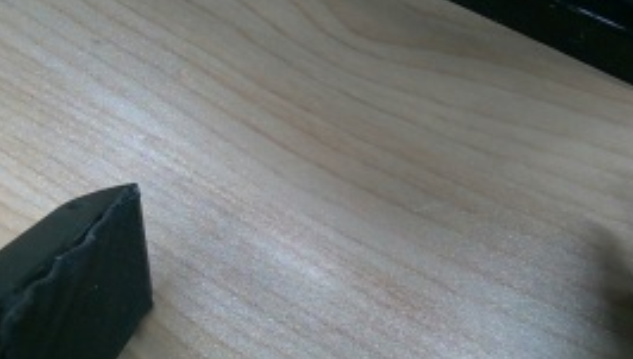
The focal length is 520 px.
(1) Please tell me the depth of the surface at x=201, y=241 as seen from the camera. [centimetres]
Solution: Its depth is about 10.4 centimetres.
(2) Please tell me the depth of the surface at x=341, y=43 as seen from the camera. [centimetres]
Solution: Its depth is about 12.3 centimetres.
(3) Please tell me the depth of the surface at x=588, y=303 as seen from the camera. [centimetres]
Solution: Its depth is about 9.3 centimetres.
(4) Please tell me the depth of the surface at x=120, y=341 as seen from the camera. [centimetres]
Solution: Its depth is about 7.8 centimetres.
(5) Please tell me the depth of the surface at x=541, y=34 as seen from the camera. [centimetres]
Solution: Its depth is about 11.7 centimetres.
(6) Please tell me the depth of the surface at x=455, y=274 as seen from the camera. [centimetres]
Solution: Its depth is about 9.7 centimetres.
